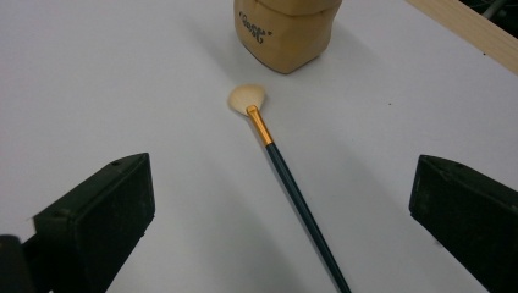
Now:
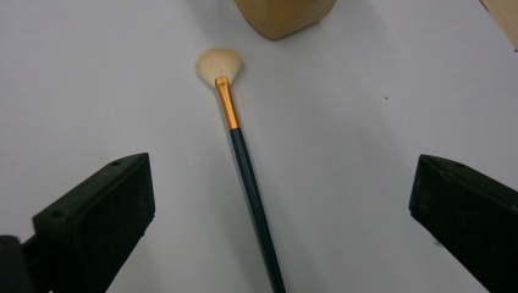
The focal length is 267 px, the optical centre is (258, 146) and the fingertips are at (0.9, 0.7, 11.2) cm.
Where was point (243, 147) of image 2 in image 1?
[280, 157]
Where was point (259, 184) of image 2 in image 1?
[299, 188]
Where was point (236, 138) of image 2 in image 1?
[272, 151]
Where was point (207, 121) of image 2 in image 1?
[243, 142]
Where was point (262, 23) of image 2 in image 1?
[275, 61]
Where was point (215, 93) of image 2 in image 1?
[247, 119]
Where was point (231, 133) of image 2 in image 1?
[267, 148]
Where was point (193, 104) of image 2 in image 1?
[230, 130]
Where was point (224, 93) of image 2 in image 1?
[255, 118]
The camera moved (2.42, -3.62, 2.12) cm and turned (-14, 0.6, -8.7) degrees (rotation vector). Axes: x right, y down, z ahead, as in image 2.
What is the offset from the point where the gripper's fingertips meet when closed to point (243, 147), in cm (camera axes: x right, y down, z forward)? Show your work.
In image 1: (280, 157)
Lens distortion: small
With the camera's turn undone = (280, 157) rotated by (14, -0.6, 8.7) degrees = (281, 94)
Shift in y = 94 - 147 = -53 px
Pixels from centre = 94 - 146 = -52 px
Depth = (focal length × move down - pixels from centre × move ahead) / shift = (267 × (-3.62) - (-52) × 2.12) / (-53) = (-966.54 - (-110.24)) / (-53) = -856.3 / (-53) = 16.2 cm
Right of the camera = (x - centre x) × depth / focal length = (243 - 258) × 16.2 / 267 = -0.9 cm
Down from the camera = (y - centre y) × depth / focal length = (147 - 146) × 16.2 / 267 = 0.1 cm
Offset = (right, down, depth) - fingertips = (-0.9, 0.1, 16.2) - (0.9, 0.7, 11.2) = (-1.8, -0.6, 5.0) cm
Between the fingers? no
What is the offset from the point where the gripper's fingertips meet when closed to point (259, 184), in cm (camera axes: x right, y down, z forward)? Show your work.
In image 1: (299, 188)
Lens distortion: small
With the camera's turn undone = (299, 188) rotated by (14, -0.6, 8.7) degrees = (294, 128)
Shift in y = 128 - 184 = -56 px
Pixels from centre = 128 - 146 = -18 px
Depth = (focal length × move down - pixels from centre × move ahead) / shift = (267 × (-3.62) - (-18) × 2.12) / (-56) = (-966.54 - (-38.16)) / (-56) = -928.38 / (-56) = 16.6 cm
Right of the camera = (x - centre x) × depth / focal length = (259 - 258) × 16.6 / 267 = 0.1 cm
Down from the camera = (y - centre y) × depth / focal length = (184 - 146) × 16.6 / 267 = 2.4 cm
Offset = (right, down, depth) - fingertips = (0.1, 2.4, 16.6) - (0.9, 0.7, 11.2) = (-0.8, 1.7, 5.4) cm
Between the fingers? no
